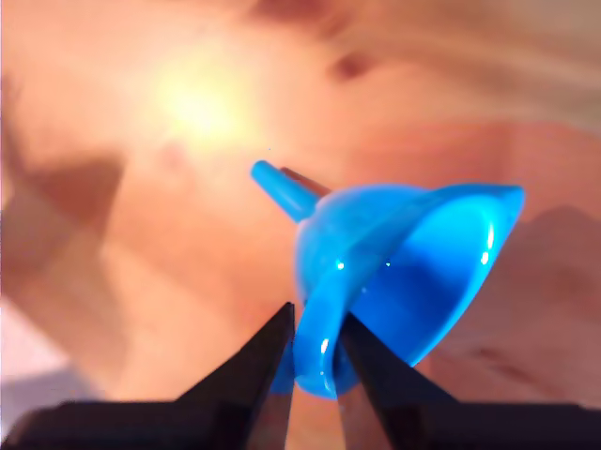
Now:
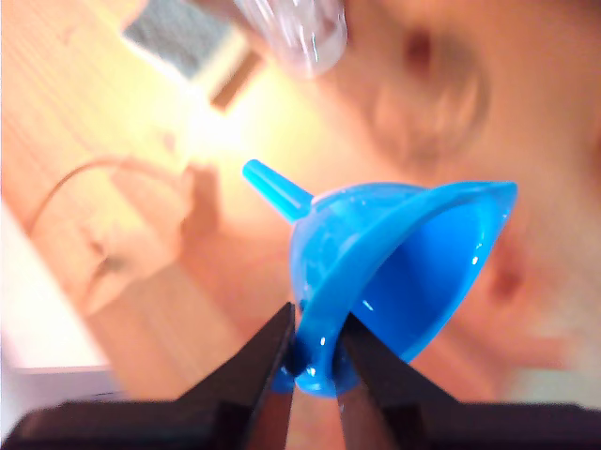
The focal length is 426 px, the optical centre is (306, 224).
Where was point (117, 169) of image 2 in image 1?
out of view
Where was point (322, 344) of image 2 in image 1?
moved
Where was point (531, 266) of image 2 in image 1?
[371, 23]
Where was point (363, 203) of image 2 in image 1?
moved
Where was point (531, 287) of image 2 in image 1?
[378, 48]
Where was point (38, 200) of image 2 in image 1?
out of view
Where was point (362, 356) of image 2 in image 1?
on the gripper
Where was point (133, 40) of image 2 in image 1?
out of view
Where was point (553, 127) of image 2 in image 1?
out of view
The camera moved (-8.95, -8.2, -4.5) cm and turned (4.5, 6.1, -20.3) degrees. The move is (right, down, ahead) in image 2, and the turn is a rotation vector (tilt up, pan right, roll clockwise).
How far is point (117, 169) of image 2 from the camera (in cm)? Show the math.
Same point in image 1: out of view, so can't triangulate
Estimated depth ≈ 33.7 cm
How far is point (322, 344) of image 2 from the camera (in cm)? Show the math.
Same point in image 1: it moved, so can't triangulate
Estimated depth ≈ 10.5 cm
